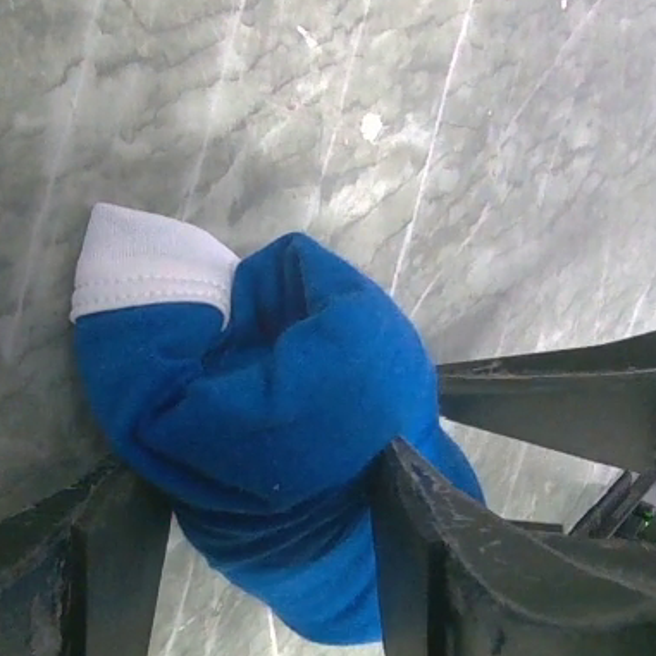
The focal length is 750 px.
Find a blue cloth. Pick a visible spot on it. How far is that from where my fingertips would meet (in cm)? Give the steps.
Where the fingertips would meet: pixel (265, 438), depth ≈ 14.9 cm
Blue cloth: pixel (250, 410), depth ≈ 10.7 cm
Forward = object depth − fingertip depth = 10.7 − 14.9 = -4.2 cm
Right of the fingertips ≈ 0.0 cm
Down from the fingertips ≈ -0.9 cm
Straight-line distance = √(forward² + right² + down²) = √((-4.2)² + 0.0² + (-0.9)²) = 4.3 cm
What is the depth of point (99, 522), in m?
0.10
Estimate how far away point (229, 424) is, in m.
0.11
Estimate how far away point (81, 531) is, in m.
0.09
